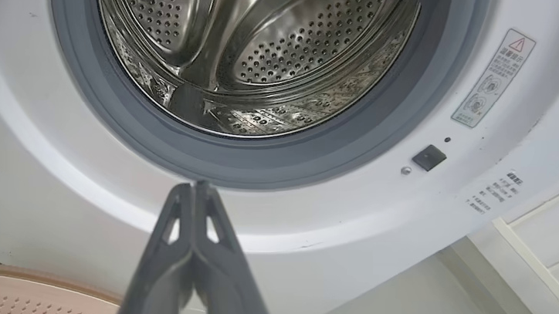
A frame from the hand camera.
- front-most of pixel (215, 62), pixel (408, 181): pixel (408, 181)
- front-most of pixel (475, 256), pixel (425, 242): pixel (425, 242)
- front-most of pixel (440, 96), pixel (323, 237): pixel (440, 96)
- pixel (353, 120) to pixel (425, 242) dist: 15 cm
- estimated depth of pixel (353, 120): 41 cm
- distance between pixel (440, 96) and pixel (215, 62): 48 cm
